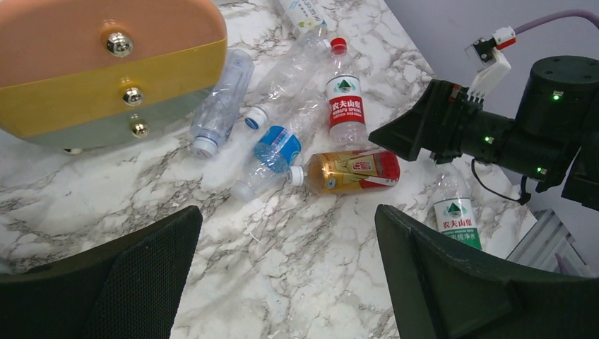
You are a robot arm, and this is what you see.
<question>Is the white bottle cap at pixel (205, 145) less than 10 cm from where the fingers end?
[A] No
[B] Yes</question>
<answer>A</answer>
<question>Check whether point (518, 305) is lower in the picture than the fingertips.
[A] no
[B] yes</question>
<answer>B</answer>
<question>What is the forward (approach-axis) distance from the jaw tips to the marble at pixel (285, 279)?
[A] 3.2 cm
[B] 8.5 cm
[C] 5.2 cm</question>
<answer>B</answer>
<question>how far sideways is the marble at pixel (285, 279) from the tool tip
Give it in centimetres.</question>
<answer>left by 1.6 cm</answer>
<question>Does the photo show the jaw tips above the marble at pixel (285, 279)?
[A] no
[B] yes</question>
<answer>B</answer>
